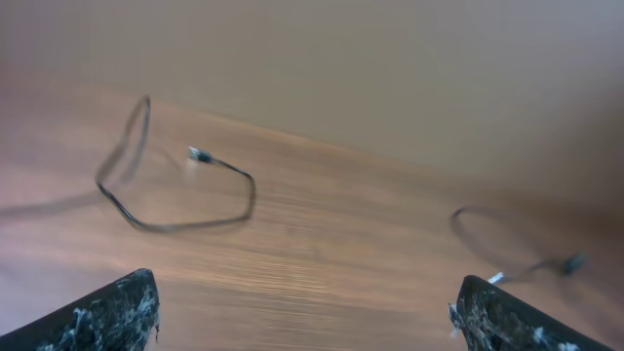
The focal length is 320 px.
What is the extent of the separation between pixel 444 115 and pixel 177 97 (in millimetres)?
522

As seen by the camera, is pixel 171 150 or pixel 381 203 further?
pixel 381 203

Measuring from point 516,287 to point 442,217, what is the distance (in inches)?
5.67

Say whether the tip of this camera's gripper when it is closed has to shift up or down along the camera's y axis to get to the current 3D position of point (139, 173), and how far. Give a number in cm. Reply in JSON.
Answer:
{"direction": "up", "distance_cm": 3.8}

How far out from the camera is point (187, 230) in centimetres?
33.4

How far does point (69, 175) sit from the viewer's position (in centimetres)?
35.0

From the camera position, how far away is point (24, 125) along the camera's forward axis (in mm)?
402

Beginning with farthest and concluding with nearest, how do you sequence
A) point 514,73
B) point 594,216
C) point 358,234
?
1. point 594,216
2. point 514,73
3. point 358,234

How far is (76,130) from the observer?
42.7 centimetres

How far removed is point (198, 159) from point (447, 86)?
47.7cm

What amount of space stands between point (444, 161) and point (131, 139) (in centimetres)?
60.8

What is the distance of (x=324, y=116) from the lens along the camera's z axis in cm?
62.6

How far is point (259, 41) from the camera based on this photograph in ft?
1.786

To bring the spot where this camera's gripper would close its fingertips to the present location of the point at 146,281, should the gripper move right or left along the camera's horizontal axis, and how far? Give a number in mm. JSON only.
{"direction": "left", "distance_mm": 46}

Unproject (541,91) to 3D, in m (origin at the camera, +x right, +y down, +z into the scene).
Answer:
(0.460, -0.172, 0.630)

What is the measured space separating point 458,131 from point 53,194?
0.679 metres

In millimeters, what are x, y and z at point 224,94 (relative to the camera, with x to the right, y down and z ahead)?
(-164, -153, 587)

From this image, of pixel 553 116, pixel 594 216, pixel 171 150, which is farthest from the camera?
pixel 594 216

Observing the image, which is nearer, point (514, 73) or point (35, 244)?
point (35, 244)

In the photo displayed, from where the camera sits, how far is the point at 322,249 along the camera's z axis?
0.373 meters

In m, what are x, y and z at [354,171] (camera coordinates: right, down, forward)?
(0.075, -0.010, 0.576)

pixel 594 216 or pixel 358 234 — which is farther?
pixel 594 216

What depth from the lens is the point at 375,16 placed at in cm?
53.6

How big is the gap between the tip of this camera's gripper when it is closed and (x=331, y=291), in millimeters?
244

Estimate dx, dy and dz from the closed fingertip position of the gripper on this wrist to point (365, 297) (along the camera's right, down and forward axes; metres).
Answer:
(0.056, 0.093, 0.234)

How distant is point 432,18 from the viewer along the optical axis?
543 millimetres

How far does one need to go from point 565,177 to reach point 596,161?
0.230 ft
